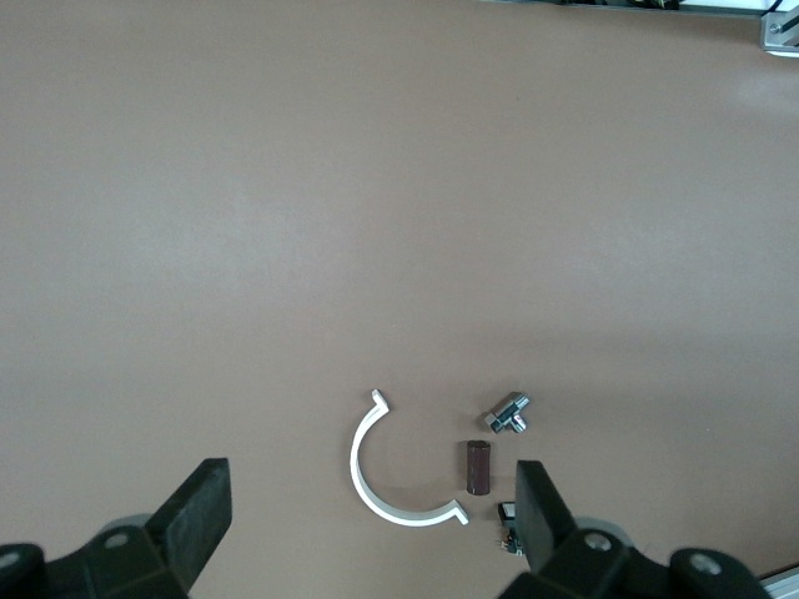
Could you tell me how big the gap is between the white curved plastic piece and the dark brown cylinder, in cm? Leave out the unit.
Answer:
1.9
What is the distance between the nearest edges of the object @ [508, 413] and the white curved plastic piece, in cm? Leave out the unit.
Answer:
9.3
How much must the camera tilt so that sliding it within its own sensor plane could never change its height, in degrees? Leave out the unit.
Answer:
2
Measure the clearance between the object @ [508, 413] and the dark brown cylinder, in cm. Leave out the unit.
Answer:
1.6
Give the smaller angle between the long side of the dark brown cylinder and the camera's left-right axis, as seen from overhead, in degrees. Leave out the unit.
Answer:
90
